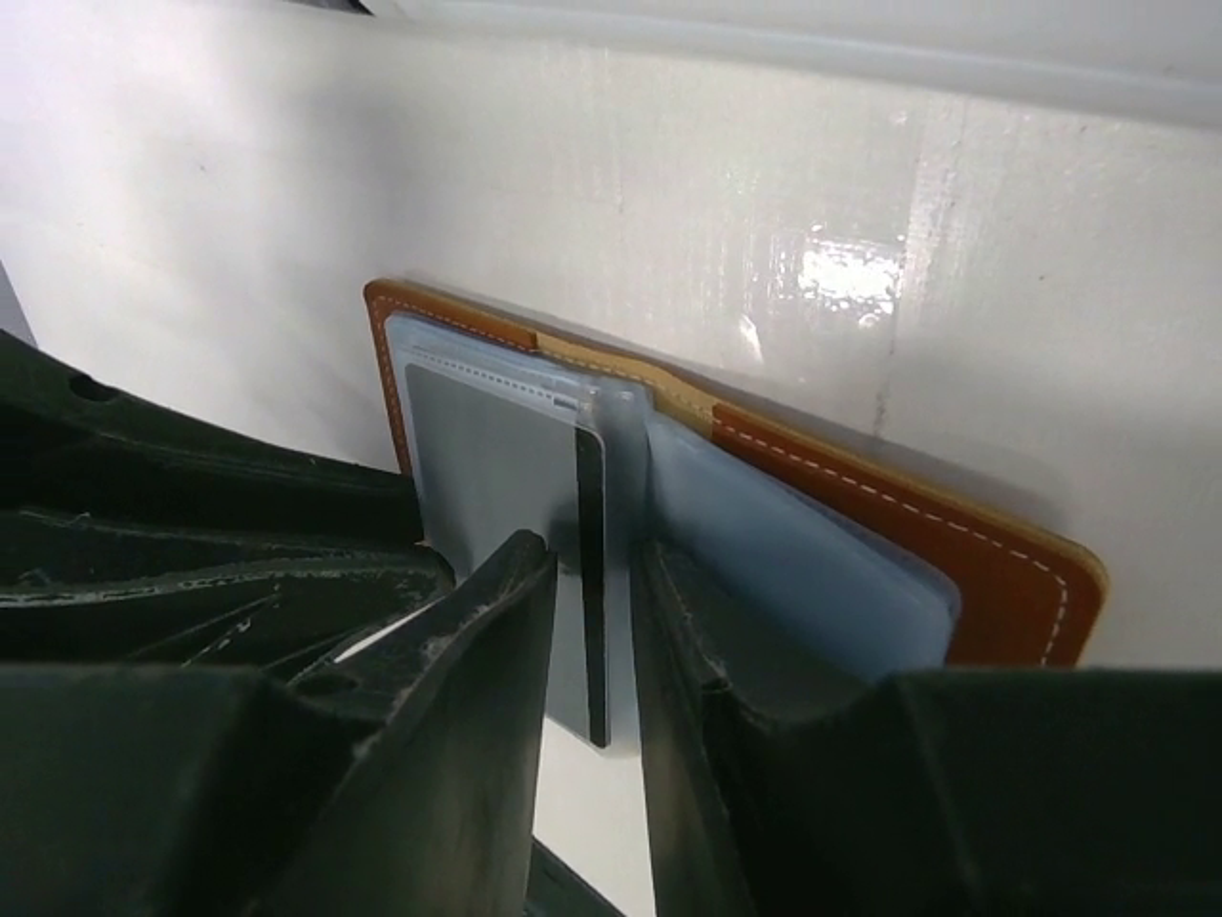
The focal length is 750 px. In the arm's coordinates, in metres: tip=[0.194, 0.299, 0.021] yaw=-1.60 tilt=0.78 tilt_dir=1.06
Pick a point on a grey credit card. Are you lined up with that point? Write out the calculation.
Grey credit card: at (503, 467)
Where the gripper would land, going straight down: (593, 546)
Gap right in the picture ≈ -0.025 m
Gap up in the picture ≈ 0.009 m
Picture right, in the arm's axes = (cos(yaw), sin(yaw)) = (cos(-1.60), sin(-1.60)) = (-0.029, -1.000)
Picture up, in the arm's axes = (-sin(yaw), cos(yaw)) = (1.000, -0.029)
Move = gap right * picture right + gap up * picture up = -0.025 * (-0.029, -1.000) + 0.009 * (1.000, -0.029) = (0.010, 0.025) m
Target = tip + move = (0.194, 0.299) + (0.010, 0.025) = (0.204, 0.324) m
Distance to move = sqrt(0.010^2 + 0.025^2) = 0.027 m
Lined up (within 0.02 m)? 0.027 >= 0.02, so no
